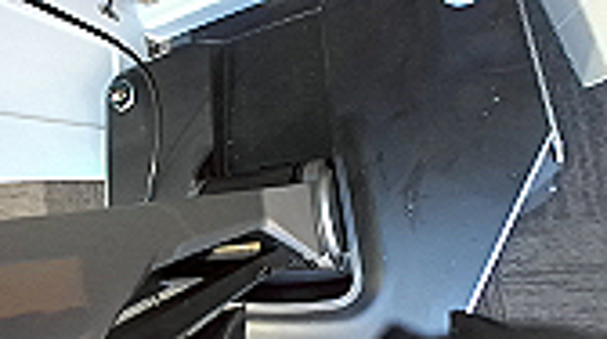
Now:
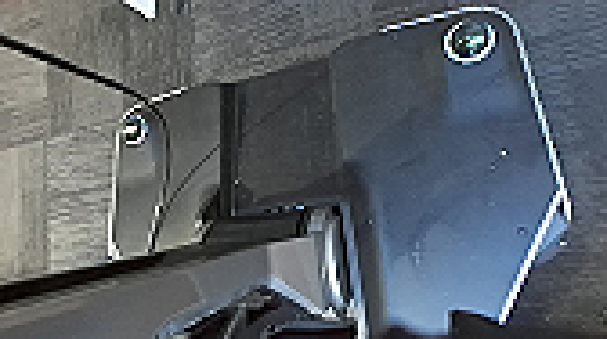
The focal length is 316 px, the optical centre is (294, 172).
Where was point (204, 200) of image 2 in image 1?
[196, 161]
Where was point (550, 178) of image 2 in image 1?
[543, 121]
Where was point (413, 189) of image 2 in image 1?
[406, 139]
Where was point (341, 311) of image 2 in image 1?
[337, 259]
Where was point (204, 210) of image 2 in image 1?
[196, 172]
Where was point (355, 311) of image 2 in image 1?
[352, 262]
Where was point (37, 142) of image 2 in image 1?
hidden
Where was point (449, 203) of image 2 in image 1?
[442, 151]
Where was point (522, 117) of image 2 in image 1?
[515, 59]
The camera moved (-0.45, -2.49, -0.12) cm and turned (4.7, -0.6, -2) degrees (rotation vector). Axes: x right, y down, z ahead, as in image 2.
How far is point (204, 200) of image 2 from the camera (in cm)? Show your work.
Match in image 1: (196, 161)
Lens distortion: small
With the camera's turn undone = (196, 161) rotated by (-4.7, 0.6, 2) degrees = (200, 184)
Disparity in y = 184 − 200 = -16 px
Pixels from centre = 184 − 172 = 12 px
Depth = (focal length × move down − pixels from centre × move ahead) / disparity = (316 × (-2.49) − 12 × (-0.12)) / (-16) = (-786.84 − (-1.44)) / (-16) = -785.4 / (-16) = 49.1 cm
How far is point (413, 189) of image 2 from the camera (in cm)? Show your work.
Match in image 1: (406, 139)
Lens distortion: small
With the camera's turn undone = (406, 139) rotated by (-4.7, 0.6, 2) degrees = (410, 169)
Disparity in y = 169 − 189 = -20 px
Pixels from centre = 169 − 172 = -3 px
Depth = (focal length × move down − pixels from centre × move ahead) / disparity = (316 × (-2.49) − (-3) × (-0.12)) / (-20) = (-786.84 − 0.36) / (-20) = -787.2 / (-20) = 39.4 cm
